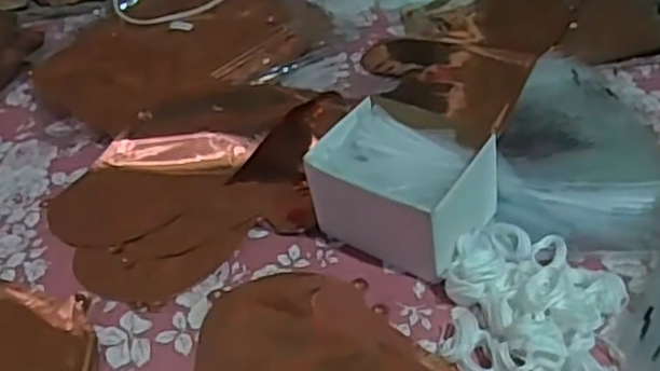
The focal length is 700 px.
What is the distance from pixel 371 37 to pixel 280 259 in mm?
396

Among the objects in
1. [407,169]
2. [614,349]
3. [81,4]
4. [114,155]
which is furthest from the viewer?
[81,4]

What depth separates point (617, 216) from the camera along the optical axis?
1.811ft

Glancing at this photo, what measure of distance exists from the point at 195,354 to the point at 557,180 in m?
0.31

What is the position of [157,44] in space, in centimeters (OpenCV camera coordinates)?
(-19.9, -16.3, 81.2)

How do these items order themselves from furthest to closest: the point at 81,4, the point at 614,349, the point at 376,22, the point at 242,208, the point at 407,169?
the point at 81,4 > the point at 376,22 > the point at 242,208 > the point at 407,169 > the point at 614,349

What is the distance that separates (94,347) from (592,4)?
2.243 feet

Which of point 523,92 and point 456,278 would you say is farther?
point 523,92

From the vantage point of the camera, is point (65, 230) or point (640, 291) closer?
point (640, 291)

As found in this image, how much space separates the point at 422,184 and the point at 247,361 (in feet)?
0.57

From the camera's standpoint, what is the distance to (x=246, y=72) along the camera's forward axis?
29.91 inches

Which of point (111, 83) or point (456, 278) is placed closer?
point (456, 278)

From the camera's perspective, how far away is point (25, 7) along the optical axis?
102.2 cm

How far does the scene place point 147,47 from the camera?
811 mm

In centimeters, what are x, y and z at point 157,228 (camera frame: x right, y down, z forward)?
(-14.3, 3.6, 58.5)

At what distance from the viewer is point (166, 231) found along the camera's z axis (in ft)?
1.90

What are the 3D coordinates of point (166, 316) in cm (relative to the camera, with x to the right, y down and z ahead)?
(-11.9, 9.5, 50.9)

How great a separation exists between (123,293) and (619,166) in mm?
416

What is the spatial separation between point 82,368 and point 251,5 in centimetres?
49.3

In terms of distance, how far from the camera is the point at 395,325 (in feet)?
1.59

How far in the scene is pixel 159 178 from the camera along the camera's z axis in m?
0.63

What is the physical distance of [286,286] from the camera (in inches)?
20.62

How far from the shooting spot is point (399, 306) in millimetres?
499
